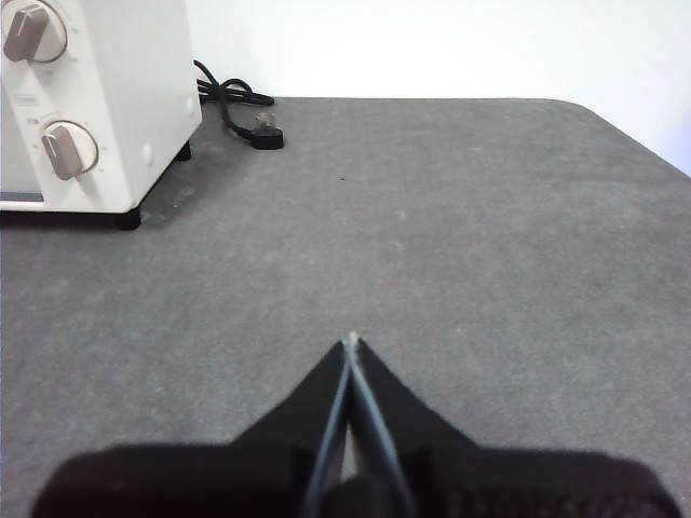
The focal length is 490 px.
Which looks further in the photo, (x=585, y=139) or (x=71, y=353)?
(x=585, y=139)

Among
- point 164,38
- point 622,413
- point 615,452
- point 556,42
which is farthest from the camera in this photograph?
point 556,42

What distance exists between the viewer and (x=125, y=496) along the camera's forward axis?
0.052 m

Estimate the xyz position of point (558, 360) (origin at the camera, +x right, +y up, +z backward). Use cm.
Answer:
(12.3, -6.3, -29.5)

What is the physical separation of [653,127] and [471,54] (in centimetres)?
33.4

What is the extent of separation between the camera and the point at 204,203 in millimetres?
441

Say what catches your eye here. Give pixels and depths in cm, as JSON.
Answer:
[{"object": "oven", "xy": [131, 97], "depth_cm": 35.8}]

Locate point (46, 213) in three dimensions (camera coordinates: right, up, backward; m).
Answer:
(-0.258, 0.037, -0.411)

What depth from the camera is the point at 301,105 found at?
702 mm

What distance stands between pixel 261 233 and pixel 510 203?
23.7 centimetres

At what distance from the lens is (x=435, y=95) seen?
0.756 metres

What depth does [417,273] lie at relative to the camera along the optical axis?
1.198ft

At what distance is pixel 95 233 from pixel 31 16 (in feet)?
0.539

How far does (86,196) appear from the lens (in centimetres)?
35.5

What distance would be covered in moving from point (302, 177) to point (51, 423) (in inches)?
12.57

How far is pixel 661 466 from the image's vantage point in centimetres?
23.8

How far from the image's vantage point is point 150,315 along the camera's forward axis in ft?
1.024

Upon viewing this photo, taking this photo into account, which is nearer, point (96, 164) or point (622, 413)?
point (622, 413)
